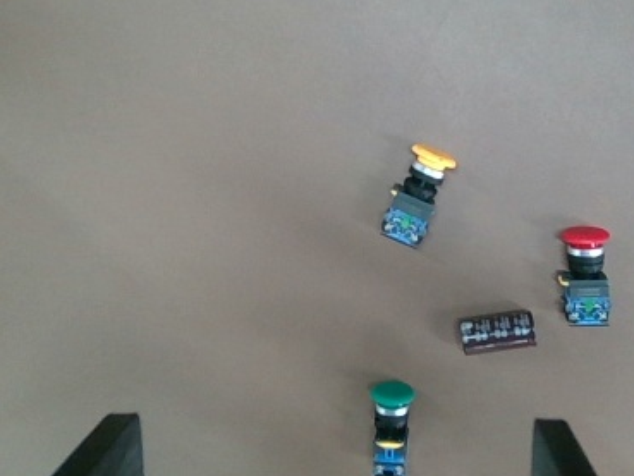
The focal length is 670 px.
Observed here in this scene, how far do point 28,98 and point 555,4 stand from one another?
0.468 metres

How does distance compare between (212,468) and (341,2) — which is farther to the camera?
(212,468)

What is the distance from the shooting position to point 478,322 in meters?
0.553

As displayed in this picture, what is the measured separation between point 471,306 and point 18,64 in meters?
0.457

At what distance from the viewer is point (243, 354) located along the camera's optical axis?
623mm

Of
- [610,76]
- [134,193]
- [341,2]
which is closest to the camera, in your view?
[610,76]

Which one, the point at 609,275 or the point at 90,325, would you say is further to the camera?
the point at 90,325

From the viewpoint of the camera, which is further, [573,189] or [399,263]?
[399,263]

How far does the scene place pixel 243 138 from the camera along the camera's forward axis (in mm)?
585

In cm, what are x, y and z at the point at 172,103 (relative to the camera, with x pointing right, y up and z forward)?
(-12.5, 11.8, 59.2)

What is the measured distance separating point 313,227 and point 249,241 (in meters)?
0.059

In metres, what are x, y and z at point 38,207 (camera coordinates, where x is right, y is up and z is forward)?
(-0.253, 0.030, 0.636)

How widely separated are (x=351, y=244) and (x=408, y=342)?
3.95 inches

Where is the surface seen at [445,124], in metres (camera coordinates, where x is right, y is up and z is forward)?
(0.109, 0.095, 0.547)

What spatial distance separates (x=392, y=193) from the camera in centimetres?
54.4

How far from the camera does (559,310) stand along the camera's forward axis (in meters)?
0.557

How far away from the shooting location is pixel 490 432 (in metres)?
0.590

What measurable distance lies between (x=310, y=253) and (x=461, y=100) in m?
0.186

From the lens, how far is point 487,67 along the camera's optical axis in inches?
20.93

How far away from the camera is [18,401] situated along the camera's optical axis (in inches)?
26.67

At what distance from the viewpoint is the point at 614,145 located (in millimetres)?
522

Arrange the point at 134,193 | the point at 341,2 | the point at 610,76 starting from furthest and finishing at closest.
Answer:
1. the point at 134,193
2. the point at 341,2
3. the point at 610,76

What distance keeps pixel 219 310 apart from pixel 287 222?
0.104 meters
